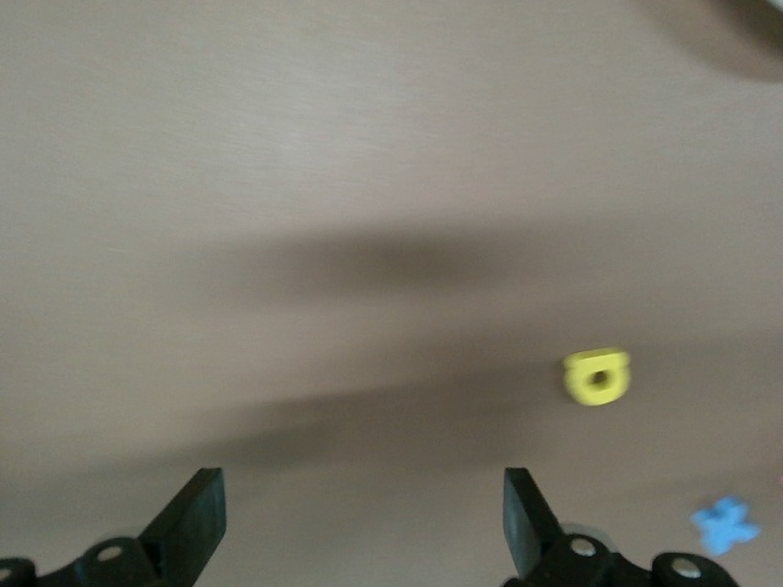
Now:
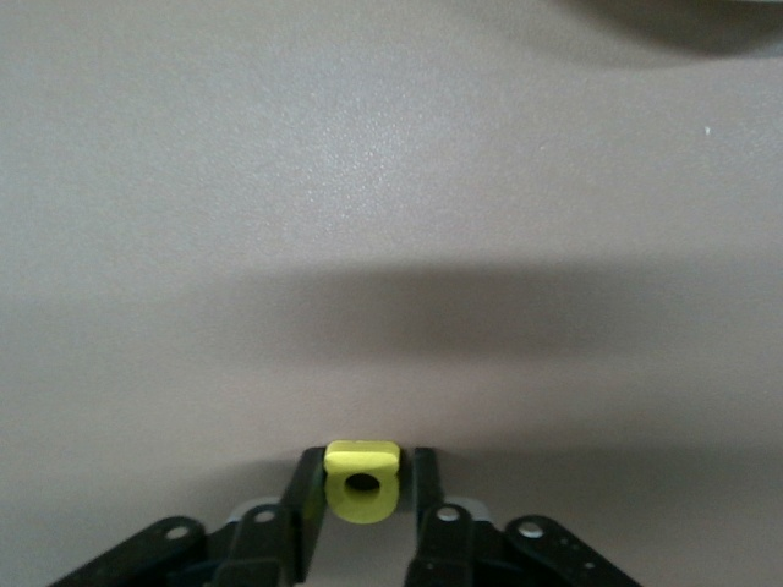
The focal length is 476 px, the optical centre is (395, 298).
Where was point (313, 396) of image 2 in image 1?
[571, 319]
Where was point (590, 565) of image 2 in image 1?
on the gripper
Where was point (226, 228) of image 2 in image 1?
[517, 204]
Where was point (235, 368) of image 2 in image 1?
[518, 304]
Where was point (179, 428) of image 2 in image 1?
[475, 350]
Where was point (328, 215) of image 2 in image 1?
[588, 191]
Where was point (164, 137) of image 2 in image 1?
[475, 140]
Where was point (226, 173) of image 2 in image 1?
[519, 164]
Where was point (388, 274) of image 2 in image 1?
[626, 230]
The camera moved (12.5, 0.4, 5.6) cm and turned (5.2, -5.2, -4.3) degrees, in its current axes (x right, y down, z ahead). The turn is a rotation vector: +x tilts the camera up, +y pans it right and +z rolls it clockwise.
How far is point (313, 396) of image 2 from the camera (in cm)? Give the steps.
In image 1: (571, 319)
Lens distortion: small
Corrected for the turn = (571, 319) rotated by (-5.2, 5.2, 4.3) degrees = (620, 380)
Parallax in x = 620 − 313 = 307 px
Pixels from centre = 620 − 395 = 225 px
Depth = (focal length × move right − pixels from centre × move ahead) ÷ parallax = (476 × 12.5 − 225 × 5.6) ÷ 307 = (5950 − 1260) ÷ 307 = 4690 ÷ 307 = 15.3 cm
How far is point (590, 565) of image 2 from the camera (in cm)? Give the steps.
In image 1: it moves with the camera, so can't triangulate
Estimated depth ≈ 9.7 cm
